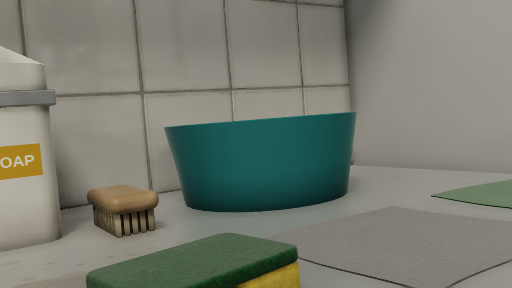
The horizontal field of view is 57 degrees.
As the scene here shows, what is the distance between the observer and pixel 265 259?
0.232 meters

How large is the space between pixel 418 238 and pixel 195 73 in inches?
18.93

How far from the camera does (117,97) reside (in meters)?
0.675

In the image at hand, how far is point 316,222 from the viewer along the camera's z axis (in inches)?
17.29

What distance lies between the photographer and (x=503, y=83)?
67.1cm

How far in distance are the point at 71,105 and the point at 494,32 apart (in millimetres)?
608

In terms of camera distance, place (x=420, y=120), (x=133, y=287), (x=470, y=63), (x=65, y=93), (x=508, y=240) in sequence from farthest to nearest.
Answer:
(x=420, y=120) > (x=470, y=63) > (x=65, y=93) > (x=508, y=240) > (x=133, y=287)

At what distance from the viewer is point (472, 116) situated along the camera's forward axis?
0.715 m

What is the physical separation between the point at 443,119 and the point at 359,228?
17.02 inches

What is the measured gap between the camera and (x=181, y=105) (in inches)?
28.70

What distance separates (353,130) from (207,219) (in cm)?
20.9

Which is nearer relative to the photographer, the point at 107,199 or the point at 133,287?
the point at 133,287

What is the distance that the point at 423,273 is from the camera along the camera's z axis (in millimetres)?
279

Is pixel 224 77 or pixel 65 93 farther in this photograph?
pixel 224 77

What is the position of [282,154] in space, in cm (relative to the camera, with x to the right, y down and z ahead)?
(2.8, 1.1, 49.9)

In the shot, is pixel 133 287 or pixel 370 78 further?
pixel 370 78

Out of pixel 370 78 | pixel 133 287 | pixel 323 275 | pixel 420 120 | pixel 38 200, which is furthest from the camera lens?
pixel 370 78

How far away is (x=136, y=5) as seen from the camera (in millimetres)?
689

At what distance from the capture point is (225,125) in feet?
1.621

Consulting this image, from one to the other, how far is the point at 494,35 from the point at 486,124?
0.130 meters

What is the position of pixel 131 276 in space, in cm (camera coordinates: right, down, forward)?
(-5.9, 6.3, 22.1)

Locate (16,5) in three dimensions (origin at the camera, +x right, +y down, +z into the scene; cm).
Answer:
(-30.9, -17.9, 60.3)

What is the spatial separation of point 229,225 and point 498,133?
0.454m
